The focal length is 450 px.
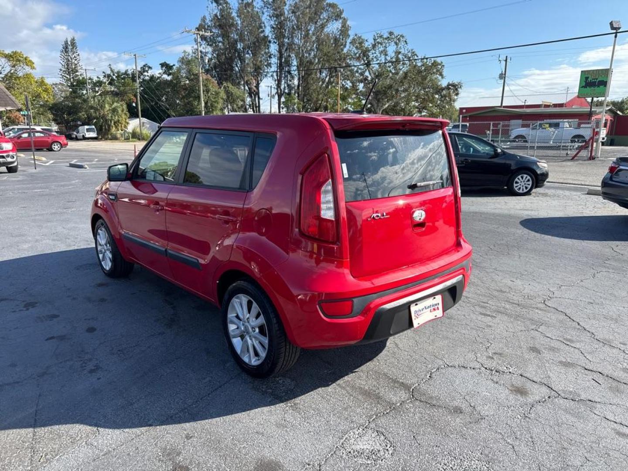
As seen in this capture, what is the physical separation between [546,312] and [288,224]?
117 inches

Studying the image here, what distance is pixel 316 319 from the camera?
106 inches

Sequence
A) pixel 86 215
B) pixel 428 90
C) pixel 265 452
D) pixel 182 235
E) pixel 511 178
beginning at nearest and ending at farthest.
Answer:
pixel 265 452 → pixel 182 235 → pixel 86 215 → pixel 511 178 → pixel 428 90

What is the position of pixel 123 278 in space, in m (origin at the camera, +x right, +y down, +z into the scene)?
(-2.18, 0.49, 5.18)

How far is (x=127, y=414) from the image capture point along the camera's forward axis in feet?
9.22

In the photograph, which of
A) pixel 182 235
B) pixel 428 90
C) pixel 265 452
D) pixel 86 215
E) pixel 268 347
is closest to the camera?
pixel 265 452

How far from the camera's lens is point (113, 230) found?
484cm

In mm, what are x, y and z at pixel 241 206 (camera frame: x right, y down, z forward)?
(-494, -197, 3078)

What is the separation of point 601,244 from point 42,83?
7700cm

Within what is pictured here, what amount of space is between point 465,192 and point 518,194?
1293 mm

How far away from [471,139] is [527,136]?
81.8 feet

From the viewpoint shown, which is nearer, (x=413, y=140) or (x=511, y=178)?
(x=413, y=140)

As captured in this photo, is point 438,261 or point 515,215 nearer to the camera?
point 438,261

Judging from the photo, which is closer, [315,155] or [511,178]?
[315,155]

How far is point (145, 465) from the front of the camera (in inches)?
94.3

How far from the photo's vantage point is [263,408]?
2.88 meters

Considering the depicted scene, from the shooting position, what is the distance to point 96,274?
17.6ft

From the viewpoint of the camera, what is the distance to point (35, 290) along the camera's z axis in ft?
15.9

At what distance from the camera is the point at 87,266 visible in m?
5.67

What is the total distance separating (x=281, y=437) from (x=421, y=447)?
2.58 feet

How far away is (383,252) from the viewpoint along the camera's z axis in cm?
289

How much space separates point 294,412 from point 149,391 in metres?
1.00

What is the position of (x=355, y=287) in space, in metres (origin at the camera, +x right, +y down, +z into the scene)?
(0.25, 0.31, 2.71)
